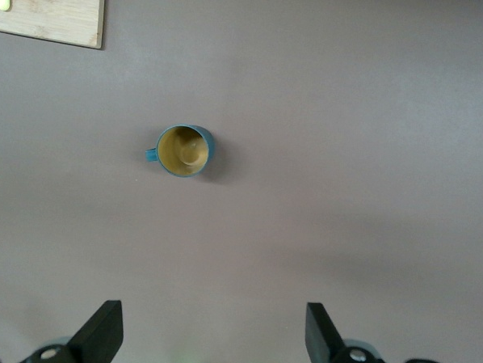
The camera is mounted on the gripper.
the cup forward separation from the fingertips along the tool axis	42 centimetres
the cup sideways correction	8 centimetres to the left
hand-cam up/down offset from the tool axis to the cup	9 centimetres up
